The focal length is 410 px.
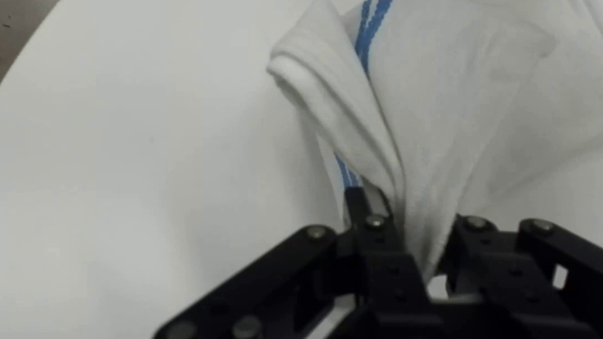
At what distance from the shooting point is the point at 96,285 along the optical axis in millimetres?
312

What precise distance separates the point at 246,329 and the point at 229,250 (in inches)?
8.51

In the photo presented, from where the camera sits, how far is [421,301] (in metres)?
0.088

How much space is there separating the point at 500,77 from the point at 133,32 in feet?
0.851

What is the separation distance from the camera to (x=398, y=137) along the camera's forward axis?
16.0 cm

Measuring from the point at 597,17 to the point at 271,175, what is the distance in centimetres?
24.2

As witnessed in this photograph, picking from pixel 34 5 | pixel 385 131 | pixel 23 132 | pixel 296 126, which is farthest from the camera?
pixel 34 5

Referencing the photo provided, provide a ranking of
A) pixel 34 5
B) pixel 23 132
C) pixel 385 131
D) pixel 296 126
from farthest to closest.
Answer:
pixel 34 5 → pixel 23 132 → pixel 296 126 → pixel 385 131

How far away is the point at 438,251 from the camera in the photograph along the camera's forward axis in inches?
4.89

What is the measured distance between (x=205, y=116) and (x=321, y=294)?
20.8 cm

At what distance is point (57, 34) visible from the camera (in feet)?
1.035

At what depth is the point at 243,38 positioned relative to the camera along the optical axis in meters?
0.296

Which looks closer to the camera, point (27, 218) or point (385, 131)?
point (385, 131)

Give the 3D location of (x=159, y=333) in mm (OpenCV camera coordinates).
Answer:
(-29, 34, 86)

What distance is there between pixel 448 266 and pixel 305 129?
18.9 cm

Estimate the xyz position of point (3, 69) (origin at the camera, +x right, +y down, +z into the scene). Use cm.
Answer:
(-83.5, -28.0, 115.9)

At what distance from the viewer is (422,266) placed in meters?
0.132

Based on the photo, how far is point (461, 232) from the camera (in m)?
0.122

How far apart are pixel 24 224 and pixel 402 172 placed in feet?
0.994

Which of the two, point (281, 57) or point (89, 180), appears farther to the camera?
point (89, 180)

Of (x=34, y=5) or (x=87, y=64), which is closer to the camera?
(x=87, y=64)

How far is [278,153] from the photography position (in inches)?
11.52

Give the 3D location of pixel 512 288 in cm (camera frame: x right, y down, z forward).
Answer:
(4.8, 2.7, 9.2)
